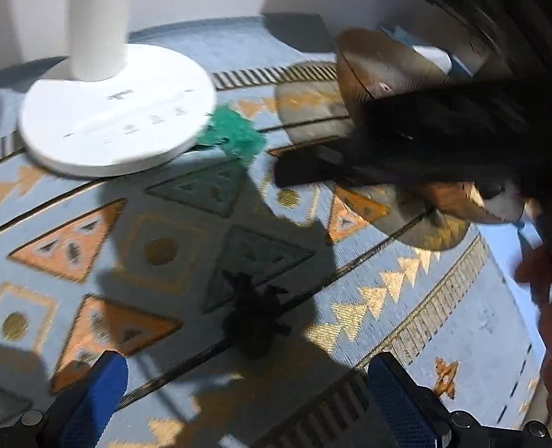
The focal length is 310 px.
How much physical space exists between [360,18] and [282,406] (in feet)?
1.748

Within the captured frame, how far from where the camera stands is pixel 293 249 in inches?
8.13

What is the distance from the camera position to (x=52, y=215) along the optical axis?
0.512 feet

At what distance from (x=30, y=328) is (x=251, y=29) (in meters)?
0.382

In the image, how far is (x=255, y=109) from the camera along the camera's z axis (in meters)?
0.265

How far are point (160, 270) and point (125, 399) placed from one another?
0.076m

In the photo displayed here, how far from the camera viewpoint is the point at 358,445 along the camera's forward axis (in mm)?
155

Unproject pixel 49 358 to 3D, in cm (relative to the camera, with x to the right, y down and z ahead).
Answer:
(-12.0, 6.8, 11.8)

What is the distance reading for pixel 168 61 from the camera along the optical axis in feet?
0.773

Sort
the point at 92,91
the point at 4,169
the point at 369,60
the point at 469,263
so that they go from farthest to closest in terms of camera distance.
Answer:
the point at 369,60 > the point at 469,263 > the point at 92,91 > the point at 4,169

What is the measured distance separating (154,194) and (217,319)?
0.296 feet

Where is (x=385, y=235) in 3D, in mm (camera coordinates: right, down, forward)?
(93, 7, 248)

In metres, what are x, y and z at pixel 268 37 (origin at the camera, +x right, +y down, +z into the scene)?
(-0.003, -0.243, 0.344)

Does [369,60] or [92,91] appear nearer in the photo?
[92,91]

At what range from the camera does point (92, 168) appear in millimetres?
167

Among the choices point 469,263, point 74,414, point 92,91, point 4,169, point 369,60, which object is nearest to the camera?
point 74,414

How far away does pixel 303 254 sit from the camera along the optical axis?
0.208m

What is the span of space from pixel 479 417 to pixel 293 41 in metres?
0.477

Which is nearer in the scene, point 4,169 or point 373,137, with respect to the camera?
point 373,137

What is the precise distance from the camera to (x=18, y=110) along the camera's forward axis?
17.9 cm

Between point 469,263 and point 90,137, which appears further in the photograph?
point 469,263

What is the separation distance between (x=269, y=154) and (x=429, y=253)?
0.555 ft

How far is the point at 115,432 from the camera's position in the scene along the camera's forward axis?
0.114 meters
